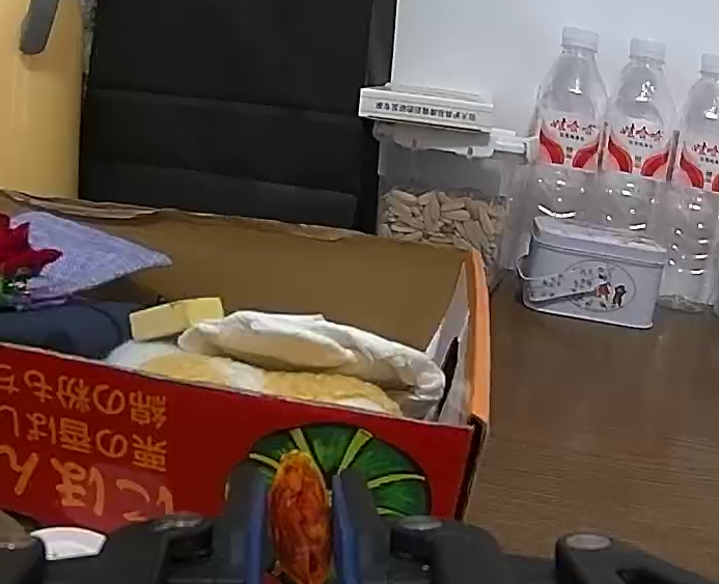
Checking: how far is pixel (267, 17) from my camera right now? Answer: ~59.3cm
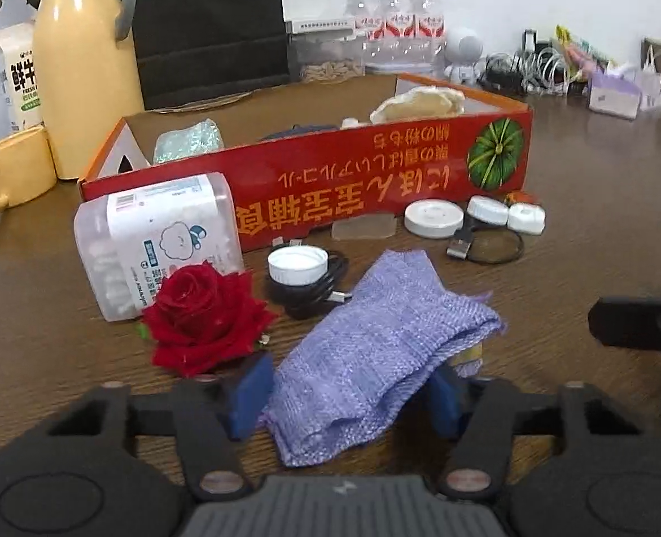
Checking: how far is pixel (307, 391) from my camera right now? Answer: ~14.6cm
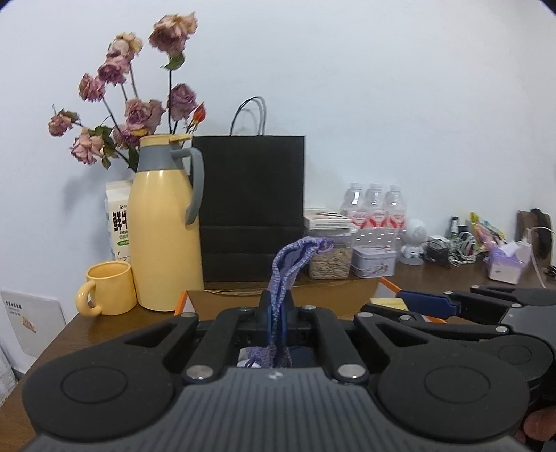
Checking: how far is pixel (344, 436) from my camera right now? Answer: ~3.8cm
